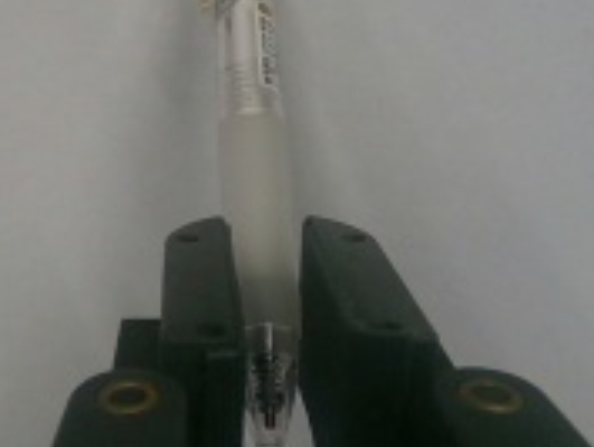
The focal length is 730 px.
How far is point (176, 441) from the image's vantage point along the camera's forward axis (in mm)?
63

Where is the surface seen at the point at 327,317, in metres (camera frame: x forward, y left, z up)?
(0.084, -0.003, -0.011)

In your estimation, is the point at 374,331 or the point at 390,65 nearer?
the point at 374,331

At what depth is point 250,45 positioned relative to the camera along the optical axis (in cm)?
12.0

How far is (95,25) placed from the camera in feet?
0.530

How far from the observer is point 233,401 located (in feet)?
0.244

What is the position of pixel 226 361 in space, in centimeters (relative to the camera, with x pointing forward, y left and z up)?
(7.4, 0.7, -1.4)

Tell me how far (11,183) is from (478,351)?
0.102 metres

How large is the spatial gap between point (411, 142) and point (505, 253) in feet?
0.102

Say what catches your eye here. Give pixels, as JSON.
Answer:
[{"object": "clear pen", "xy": [256, 115]}]

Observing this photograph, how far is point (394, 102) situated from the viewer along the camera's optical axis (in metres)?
0.171

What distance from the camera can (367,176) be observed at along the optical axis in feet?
0.536

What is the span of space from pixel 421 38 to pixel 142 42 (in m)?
0.066

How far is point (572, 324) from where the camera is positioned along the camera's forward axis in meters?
0.161

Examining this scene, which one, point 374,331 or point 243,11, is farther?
point 243,11

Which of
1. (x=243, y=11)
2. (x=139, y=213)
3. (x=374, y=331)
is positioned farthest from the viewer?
(x=139, y=213)

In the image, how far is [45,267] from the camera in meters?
0.141
